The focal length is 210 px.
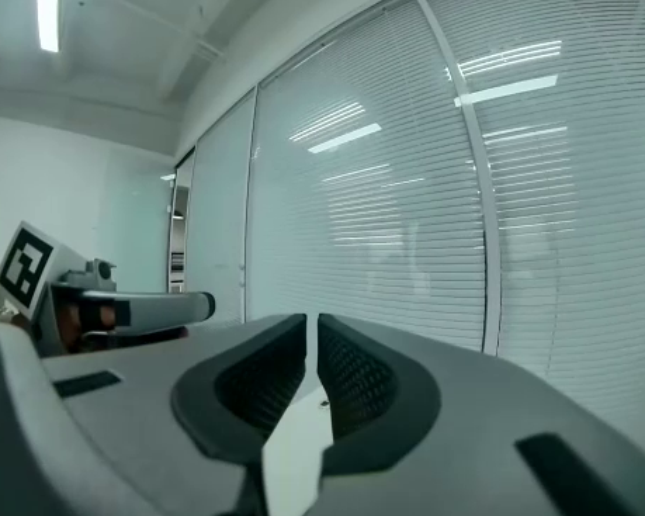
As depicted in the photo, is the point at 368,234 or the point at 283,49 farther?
the point at 283,49

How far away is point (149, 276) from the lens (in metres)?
2.245

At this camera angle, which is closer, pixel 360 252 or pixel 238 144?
pixel 360 252

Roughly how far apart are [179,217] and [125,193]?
73.6 centimetres

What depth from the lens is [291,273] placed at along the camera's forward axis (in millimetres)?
913

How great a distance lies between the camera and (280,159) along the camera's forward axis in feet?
3.097

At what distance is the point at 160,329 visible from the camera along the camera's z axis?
0.459ft

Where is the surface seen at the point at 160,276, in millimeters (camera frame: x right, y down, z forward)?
(-2026, 305, 2336)

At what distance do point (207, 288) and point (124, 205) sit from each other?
1798mm

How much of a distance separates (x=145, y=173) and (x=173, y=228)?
2.607 feet

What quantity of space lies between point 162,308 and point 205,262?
149.5 cm

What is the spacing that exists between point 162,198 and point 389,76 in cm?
282.6

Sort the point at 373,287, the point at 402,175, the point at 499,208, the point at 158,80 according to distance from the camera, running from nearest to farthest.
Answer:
the point at 499,208 → the point at 402,175 → the point at 373,287 → the point at 158,80

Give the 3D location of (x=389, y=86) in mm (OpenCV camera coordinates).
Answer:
(251, -606, 589)

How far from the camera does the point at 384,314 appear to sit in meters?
0.674

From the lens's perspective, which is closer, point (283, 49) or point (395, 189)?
point (395, 189)

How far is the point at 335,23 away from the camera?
651 millimetres

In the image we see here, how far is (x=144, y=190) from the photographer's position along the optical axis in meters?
2.067

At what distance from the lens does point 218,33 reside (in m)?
1.331

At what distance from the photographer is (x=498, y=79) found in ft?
1.213

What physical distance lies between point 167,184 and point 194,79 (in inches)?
56.97

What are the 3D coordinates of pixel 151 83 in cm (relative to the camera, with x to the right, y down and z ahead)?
(-232.2, -218.8, 173.6)

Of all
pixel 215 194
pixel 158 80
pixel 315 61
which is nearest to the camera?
pixel 315 61
